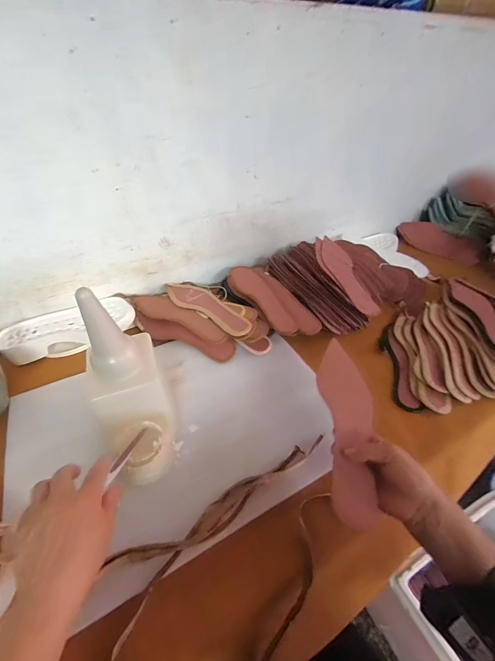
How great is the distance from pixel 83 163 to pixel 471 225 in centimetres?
112.5

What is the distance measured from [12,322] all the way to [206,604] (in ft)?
2.014

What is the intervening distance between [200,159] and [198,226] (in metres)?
0.137

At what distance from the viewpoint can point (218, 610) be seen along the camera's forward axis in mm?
330

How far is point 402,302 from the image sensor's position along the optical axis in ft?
2.293

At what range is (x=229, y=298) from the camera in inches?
27.84

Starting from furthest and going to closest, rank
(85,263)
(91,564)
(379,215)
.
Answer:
(379,215) → (85,263) → (91,564)

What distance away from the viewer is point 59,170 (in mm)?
495

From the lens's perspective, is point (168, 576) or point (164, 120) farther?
point (164, 120)

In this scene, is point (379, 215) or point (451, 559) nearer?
point (451, 559)

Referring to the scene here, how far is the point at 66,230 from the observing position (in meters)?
0.553

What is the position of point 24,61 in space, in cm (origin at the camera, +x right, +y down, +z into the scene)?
(-31.1, -37.5, 40.4)

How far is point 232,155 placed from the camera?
621mm

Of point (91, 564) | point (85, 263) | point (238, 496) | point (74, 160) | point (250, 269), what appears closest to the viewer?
point (91, 564)

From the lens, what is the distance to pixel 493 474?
0.939 meters

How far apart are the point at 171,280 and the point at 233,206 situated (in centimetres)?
23.0

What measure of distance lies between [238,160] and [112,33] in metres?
0.281

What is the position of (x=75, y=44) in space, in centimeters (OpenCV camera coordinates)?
(-24.7, -41.0, 41.6)

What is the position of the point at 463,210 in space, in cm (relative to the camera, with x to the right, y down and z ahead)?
(73.1, -40.5, 98.0)

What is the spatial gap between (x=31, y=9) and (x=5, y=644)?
68.1 centimetres

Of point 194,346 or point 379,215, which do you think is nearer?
point 194,346

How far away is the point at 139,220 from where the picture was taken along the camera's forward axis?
60.6 cm

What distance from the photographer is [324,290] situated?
0.660 metres
